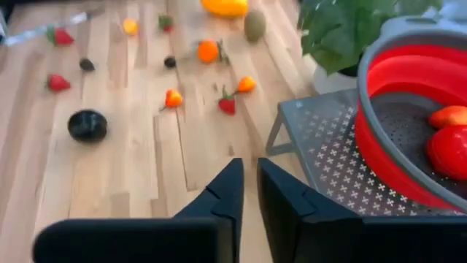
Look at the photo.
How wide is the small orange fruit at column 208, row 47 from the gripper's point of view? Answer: 4.4 cm
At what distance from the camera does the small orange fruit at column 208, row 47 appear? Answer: 49.1 cm
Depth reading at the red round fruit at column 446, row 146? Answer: 22.9 cm
